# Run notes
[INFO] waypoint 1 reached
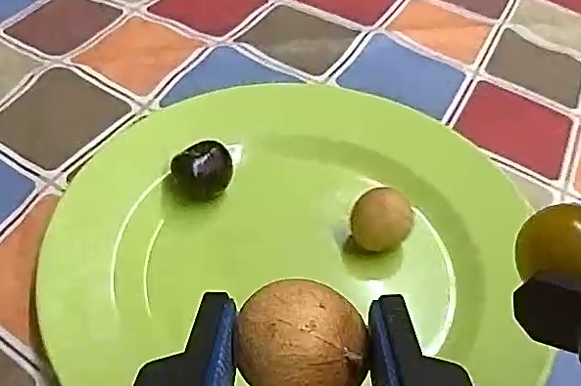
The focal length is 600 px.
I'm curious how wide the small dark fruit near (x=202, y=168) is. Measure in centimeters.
3.0
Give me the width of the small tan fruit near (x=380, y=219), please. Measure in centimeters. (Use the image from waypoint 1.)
2.9
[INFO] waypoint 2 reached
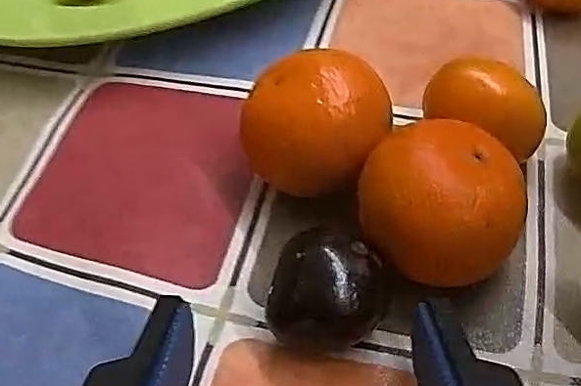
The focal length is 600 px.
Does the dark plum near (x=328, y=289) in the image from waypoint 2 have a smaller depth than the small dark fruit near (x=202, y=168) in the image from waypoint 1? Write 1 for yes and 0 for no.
1
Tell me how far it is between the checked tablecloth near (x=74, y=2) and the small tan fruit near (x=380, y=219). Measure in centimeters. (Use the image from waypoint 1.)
29.4
